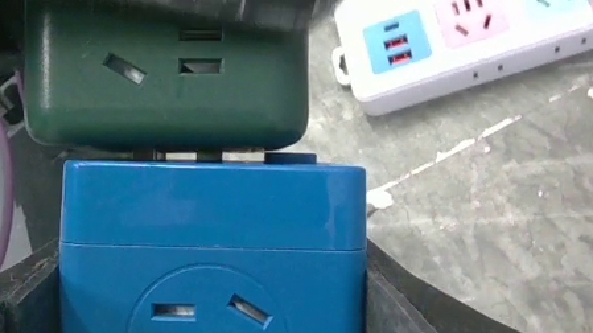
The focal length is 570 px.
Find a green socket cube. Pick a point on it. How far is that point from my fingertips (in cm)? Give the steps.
Where the fingertips would meet: at (217, 238), depth: about 14.9 cm
Green socket cube: at (141, 82), depth: about 10.8 cm
Forward = object depth - fingertip depth = 10.8 - 14.9 = -4.1 cm
Right of the fingertips: about -1.3 cm
Down from the fingertips: about -3.4 cm
Total distance = sqrt(forward^2 + right^2 + down^2) = sqrt((-4.1)^2 + (-1.3)^2 + (-3.4)^2) = 5.5 cm
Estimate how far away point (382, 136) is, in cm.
35.0
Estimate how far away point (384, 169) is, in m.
0.344
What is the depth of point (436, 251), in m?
0.319
